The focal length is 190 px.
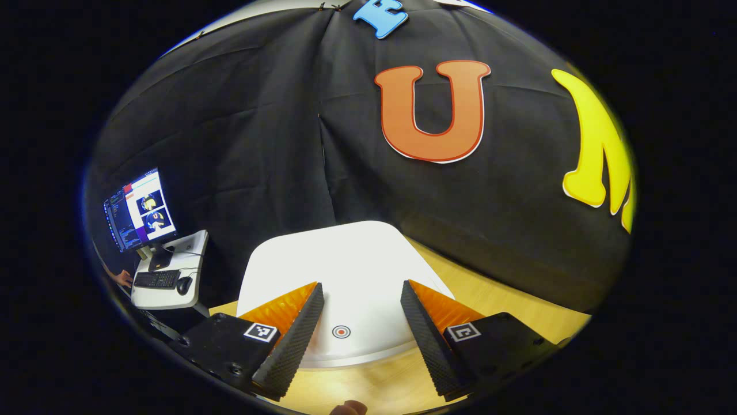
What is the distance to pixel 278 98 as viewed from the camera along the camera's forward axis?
529 millimetres

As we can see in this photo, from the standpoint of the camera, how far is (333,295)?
0.484 ft

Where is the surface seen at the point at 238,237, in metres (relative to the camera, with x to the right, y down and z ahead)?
(-0.604, 0.136, 0.699)

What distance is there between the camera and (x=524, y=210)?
0.287m

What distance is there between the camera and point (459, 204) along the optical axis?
16.07 inches

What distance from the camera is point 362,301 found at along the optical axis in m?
0.144

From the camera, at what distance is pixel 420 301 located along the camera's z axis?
4.32 inches

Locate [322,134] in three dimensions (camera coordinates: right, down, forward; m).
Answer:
(-0.185, -0.356, 0.676)

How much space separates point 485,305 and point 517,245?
0.613 ft

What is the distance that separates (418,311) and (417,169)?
0.423 metres

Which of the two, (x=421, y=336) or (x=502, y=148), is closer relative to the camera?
(x=421, y=336)

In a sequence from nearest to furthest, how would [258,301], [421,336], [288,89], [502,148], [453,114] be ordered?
[421,336], [258,301], [502,148], [453,114], [288,89]

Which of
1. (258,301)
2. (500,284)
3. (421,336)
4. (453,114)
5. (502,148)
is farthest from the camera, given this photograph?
(500,284)

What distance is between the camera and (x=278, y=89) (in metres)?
0.506

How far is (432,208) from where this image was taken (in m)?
0.473

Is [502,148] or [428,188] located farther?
[428,188]

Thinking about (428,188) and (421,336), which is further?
(428,188)

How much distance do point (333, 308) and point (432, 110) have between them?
1.546 feet

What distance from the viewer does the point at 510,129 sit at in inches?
9.83

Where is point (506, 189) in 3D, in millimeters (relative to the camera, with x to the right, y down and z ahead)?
(296, -52, 306)

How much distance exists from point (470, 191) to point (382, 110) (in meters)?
0.352

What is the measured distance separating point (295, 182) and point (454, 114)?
633 millimetres

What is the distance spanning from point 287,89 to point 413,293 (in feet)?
2.677
